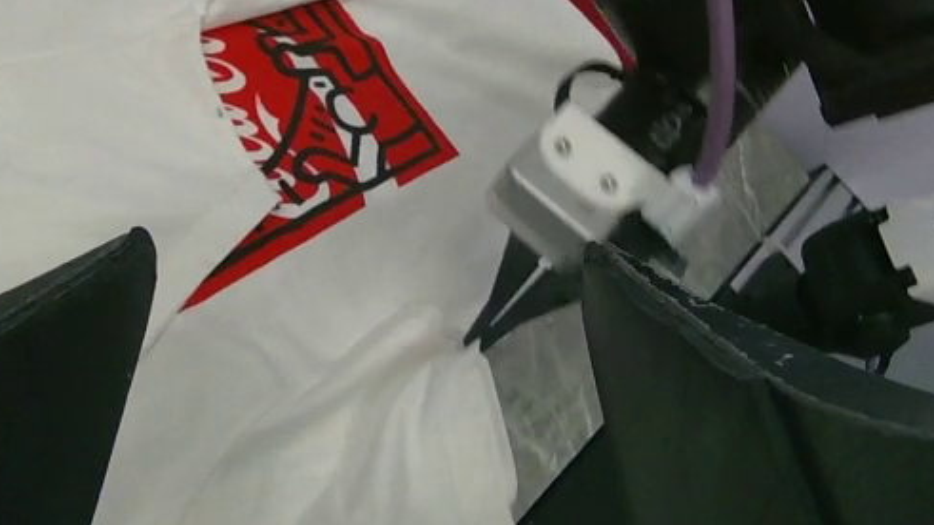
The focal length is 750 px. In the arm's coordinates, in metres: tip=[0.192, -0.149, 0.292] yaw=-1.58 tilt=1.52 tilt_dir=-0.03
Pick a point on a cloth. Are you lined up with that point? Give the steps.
Cloth: pixel (311, 466)
Going straight down, the gripper lands at: (138, 520)
Error right in the picture ≈ 0.086 m
Error up in the picture ≈ 0.035 m
Picture right, in the arm's axes = (cos(yaw), sin(yaw)) = (cos(-1.58), sin(-1.58)) = (-0.009, -1.000)
Picture up, in the arm's axes = (-sin(yaw), cos(yaw)) = (1.000, -0.009)
Move = error right × picture right + error up × picture up = 0.086 × (-0.009, -1.000) + 0.035 × (1.000, -0.009) = (0.034, -0.086) m
Target = tip + move = (0.192, -0.149) + (0.034, -0.086) = (0.226, -0.235) m
Length of the move = √(0.034² + (-0.086)²) = 0.092 m
Lined up (within 0.02 m)? 0.092 ≥ 0.02, so no
